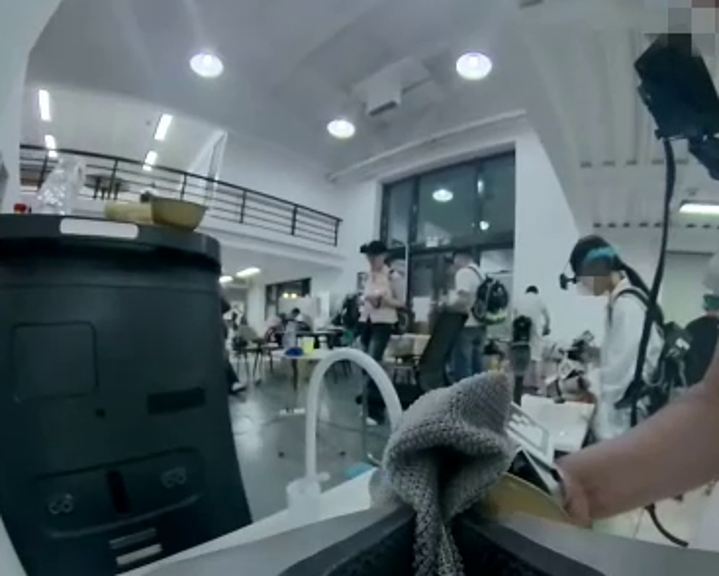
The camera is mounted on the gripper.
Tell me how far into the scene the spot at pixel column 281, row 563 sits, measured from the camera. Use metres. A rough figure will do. About 0.06 m from the camera.
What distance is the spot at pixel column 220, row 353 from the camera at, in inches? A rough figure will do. It's about 25 in away.
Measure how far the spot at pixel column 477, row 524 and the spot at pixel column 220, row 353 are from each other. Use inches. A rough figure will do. Roughly 27 in.
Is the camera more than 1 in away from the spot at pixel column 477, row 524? Yes.
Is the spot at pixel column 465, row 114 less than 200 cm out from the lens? No.
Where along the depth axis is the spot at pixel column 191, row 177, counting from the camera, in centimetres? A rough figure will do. Roughly 487 cm.
